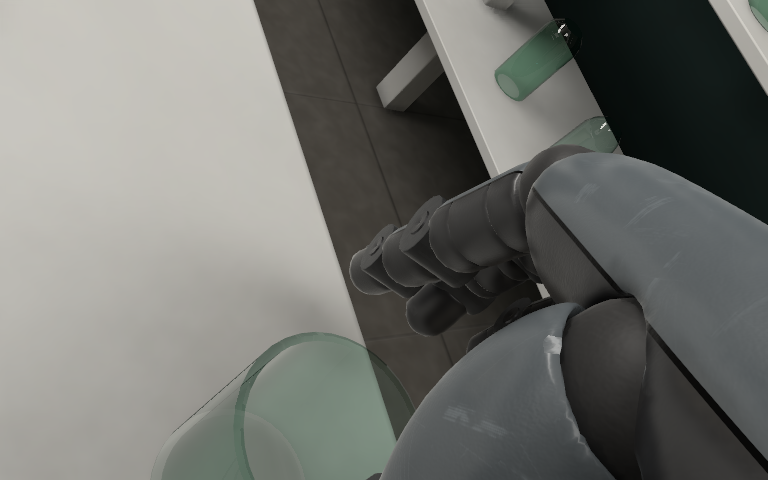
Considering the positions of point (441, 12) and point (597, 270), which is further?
point (441, 12)

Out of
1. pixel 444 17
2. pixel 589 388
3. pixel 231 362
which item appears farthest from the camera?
pixel 444 17

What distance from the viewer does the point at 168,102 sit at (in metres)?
0.273

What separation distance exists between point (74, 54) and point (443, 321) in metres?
0.168

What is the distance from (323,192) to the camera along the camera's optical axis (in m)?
1.495

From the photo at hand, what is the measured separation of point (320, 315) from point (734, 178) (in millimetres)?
2247

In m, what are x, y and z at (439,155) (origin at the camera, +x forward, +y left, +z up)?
(1.815, -0.144, 0.219)

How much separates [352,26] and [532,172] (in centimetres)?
181.6

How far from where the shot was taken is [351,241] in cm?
147.4

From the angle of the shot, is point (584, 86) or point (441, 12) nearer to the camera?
point (441, 12)

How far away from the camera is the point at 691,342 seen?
7.3cm

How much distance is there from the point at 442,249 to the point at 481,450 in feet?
0.269

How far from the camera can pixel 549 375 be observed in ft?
0.277

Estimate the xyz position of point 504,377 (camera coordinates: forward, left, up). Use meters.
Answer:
(0.088, -0.015, -0.017)

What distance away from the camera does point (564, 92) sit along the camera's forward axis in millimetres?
1539

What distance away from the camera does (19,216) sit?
0.216 metres

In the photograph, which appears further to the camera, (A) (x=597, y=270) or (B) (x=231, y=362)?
(B) (x=231, y=362)

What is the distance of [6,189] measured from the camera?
21.8 centimetres

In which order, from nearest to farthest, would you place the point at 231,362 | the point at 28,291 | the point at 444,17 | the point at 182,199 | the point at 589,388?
the point at 589,388, the point at 28,291, the point at 231,362, the point at 182,199, the point at 444,17

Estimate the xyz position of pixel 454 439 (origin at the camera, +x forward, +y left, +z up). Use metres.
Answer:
(0.090, -0.009, -0.026)

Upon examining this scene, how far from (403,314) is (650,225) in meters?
1.377

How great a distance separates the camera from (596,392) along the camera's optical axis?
0.267 ft

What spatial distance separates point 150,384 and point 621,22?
2.584 metres
